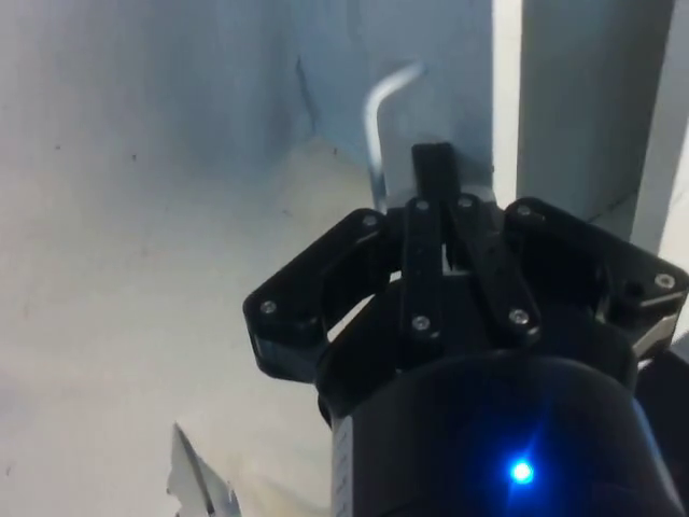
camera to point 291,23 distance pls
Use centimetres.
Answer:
52.0 centimetres from the camera.
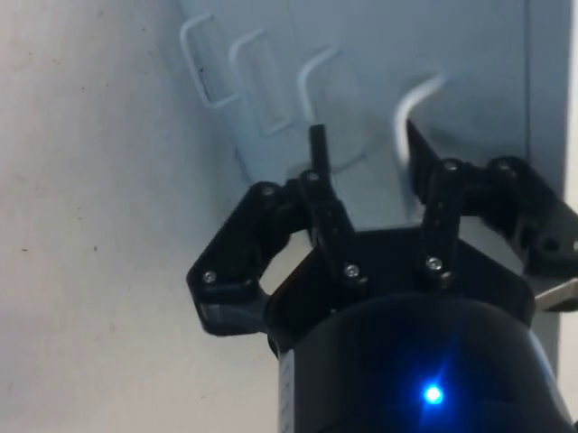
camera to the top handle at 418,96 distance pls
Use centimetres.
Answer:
23.2 centimetres from the camera.
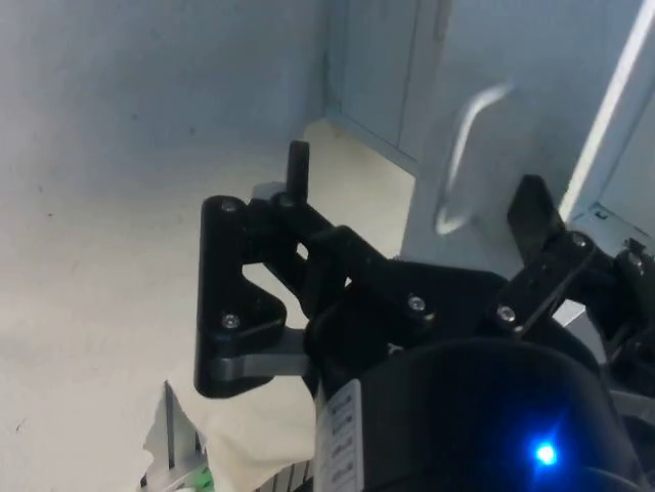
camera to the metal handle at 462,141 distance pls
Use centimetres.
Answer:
24.3 centimetres from the camera.
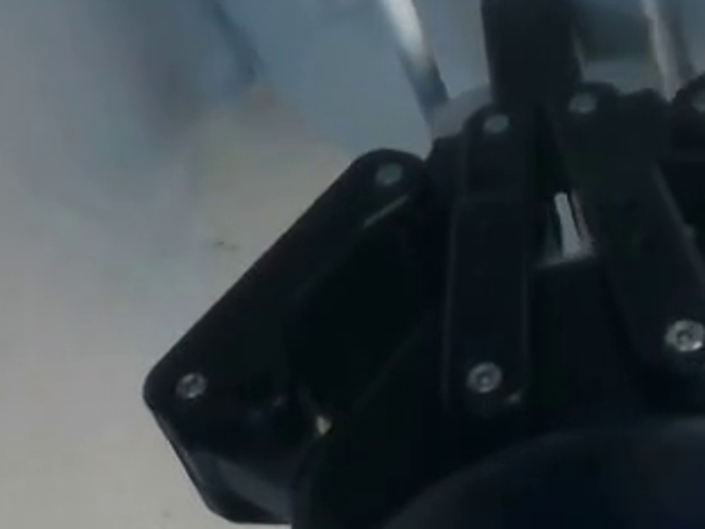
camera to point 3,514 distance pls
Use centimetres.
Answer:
64.0 centimetres from the camera.
